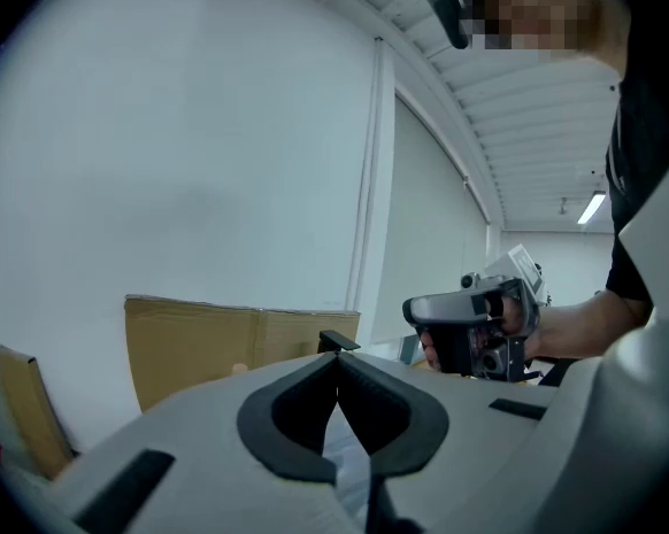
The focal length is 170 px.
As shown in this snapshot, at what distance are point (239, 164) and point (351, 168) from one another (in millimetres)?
362

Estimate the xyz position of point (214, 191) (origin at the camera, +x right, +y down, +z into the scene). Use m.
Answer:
(-0.270, -0.171, 0.327)

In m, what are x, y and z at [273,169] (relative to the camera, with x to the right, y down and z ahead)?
(-0.159, -0.254, 0.402)

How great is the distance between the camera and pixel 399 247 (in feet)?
3.29

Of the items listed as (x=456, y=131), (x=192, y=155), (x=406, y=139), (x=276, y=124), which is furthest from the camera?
(x=456, y=131)

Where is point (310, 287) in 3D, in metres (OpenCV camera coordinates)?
(-0.066, 0.058, 0.483)

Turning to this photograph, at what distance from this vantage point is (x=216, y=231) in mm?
338

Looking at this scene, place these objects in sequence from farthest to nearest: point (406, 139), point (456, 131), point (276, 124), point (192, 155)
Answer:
1. point (456, 131)
2. point (406, 139)
3. point (276, 124)
4. point (192, 155)

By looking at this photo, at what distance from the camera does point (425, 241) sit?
3.950ft

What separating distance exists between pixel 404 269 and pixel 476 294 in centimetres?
97.0

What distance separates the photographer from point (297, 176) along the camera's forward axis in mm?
443

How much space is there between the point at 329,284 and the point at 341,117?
0.60m

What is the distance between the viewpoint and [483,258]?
2536 millimetres

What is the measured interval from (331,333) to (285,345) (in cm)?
12.8

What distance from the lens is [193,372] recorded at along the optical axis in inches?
11.29

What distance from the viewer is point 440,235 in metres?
1.37

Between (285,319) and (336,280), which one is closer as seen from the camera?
(285,319)

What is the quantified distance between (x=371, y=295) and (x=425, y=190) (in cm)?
111.8

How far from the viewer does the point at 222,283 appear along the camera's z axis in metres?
0.35

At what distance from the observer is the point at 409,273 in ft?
3.56

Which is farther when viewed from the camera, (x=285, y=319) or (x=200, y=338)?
(x=285, y=319)

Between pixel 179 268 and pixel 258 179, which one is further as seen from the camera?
pixel 258 179

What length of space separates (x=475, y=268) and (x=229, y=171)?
9.740 ft
